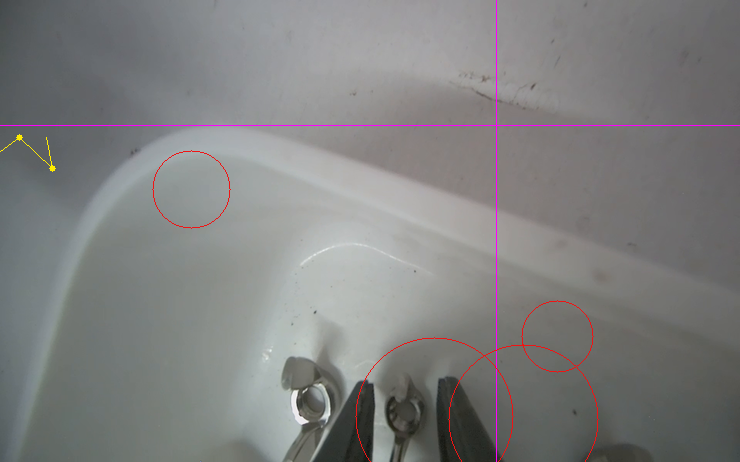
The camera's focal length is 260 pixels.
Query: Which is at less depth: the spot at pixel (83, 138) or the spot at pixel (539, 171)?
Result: Pretty sure it's the spot at pixel (539, 171).
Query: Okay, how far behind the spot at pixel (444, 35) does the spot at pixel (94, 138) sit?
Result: It's 55 millimeters farther away.
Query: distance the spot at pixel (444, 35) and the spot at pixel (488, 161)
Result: About 52 millimeters, straight-line.
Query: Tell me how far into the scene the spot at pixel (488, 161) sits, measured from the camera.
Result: Around 97 millimeters.
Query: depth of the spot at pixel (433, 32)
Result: I'd say 105 millimeters.
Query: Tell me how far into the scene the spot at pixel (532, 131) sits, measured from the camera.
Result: I'd say 93 millimeters.
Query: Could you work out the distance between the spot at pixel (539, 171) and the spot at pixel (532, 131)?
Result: The distance is about 14 millimeters.
